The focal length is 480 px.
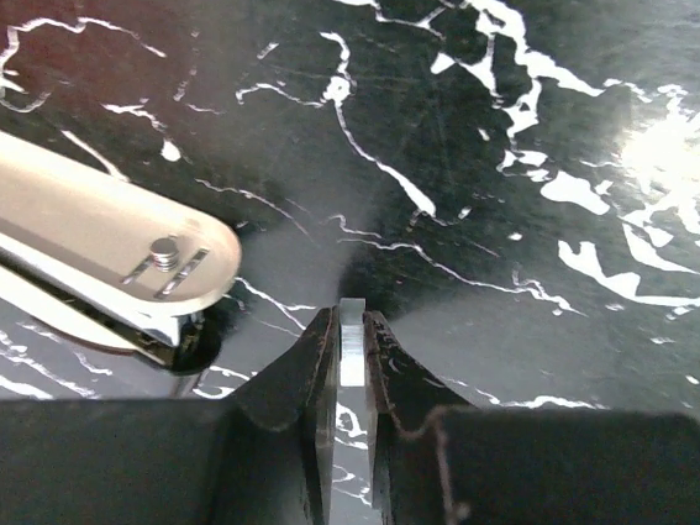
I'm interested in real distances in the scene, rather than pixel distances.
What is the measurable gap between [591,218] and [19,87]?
6.64 inches

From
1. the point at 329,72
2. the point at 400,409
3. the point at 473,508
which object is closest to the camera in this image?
the point at 473,508

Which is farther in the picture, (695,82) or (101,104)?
(101,104)

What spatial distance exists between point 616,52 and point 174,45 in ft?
0.337

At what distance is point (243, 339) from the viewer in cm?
18.1

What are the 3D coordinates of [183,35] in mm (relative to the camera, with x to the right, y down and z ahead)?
(-42, -57, 120)

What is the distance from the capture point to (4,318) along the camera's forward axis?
234mm

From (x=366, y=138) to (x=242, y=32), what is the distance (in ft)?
0.127

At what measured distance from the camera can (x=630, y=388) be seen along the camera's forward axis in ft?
0.445

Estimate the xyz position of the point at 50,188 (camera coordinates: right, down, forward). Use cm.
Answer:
(-9.4, -2.3, 15.1)

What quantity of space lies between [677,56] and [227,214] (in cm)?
11.9

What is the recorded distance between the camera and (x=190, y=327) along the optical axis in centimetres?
16.2

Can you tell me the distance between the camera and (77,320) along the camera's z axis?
6.37 inches

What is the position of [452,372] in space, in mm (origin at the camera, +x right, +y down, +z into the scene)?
(33, 35, 155)

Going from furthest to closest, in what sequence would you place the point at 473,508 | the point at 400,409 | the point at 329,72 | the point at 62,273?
the point at 62,273, the point at 329,72, the point at 400,409, the point at 473,508

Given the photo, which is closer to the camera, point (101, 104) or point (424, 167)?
point (424, 167)

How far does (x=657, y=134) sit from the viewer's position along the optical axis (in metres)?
0.097

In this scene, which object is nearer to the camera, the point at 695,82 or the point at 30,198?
the point at 695,82

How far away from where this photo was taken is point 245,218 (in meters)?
0.147

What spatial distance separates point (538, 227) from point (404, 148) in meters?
0.038

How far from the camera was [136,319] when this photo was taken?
6.09 inches

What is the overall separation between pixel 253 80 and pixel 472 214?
0.065 m

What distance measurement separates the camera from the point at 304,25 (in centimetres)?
10.9
